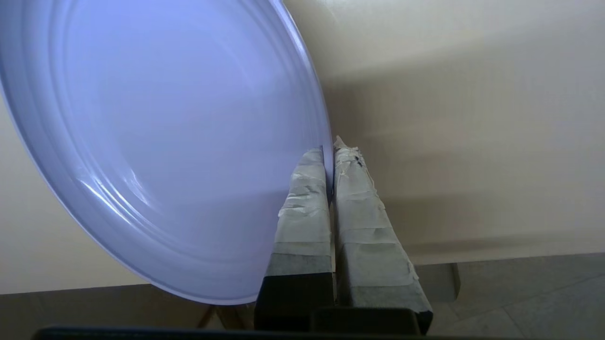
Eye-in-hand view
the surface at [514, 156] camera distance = 15.5 cm
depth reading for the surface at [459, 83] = 14.8 cm
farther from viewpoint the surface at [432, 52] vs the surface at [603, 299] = the surface at [603, 299]
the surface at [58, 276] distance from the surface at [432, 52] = 37.4 cm
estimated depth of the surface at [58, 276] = 29.7 cm
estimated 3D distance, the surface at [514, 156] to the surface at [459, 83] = 4.9 cm
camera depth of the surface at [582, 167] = 15.0 cm
